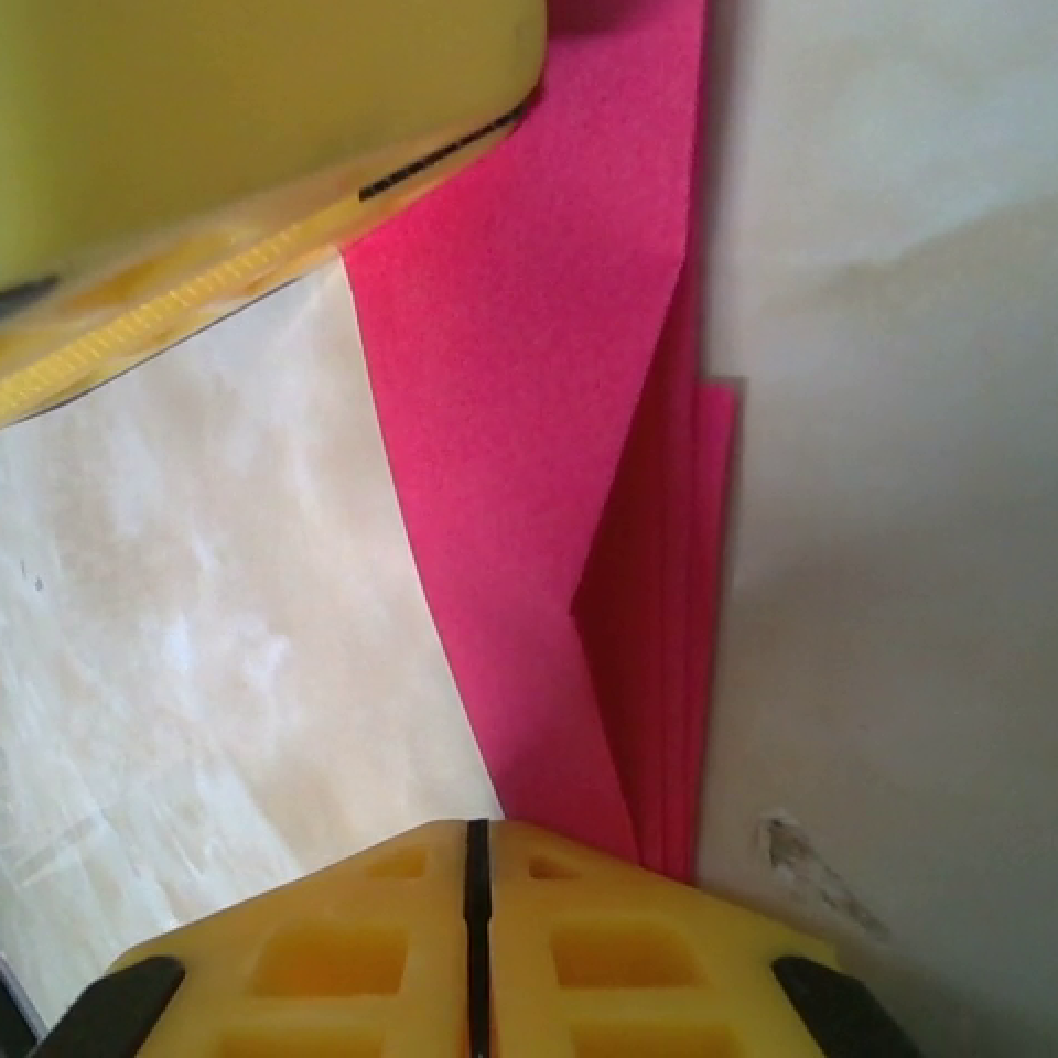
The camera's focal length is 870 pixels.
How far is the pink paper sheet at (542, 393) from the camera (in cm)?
7.8
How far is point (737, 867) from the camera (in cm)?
7.4
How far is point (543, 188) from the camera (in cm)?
7.0
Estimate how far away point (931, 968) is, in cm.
6.3
